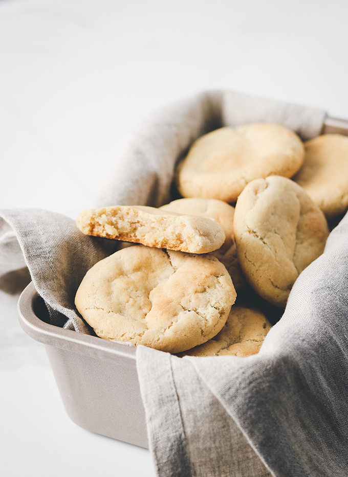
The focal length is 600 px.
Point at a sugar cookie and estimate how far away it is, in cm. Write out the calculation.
Position in the image: (156, 297)
Edges: (77, 296), (235, 299)
Span in pixels = sqrt((235 - 77)^2 + (299 - 296)^2) = 158 px
Physical span: about 7.2 cm
Depth = focal length * physical span / span in pixels = 600 * 7.2 / 158 = 27.3 cm
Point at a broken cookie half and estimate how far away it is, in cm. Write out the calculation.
Position in the image: (153, 228)
Edges: (77, 218), (224, 237)
Span in pixels = sqrt((224 - 77)^2 + (237 - 218)^2) = 148 px
Physical span: about 7.1 cm
Depth = focal length * physical span / span in pixels = 600 * 7.1 / 148 = 28.8 cm
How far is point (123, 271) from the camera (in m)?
0.289
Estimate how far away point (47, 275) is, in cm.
28.5
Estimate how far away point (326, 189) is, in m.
0.370
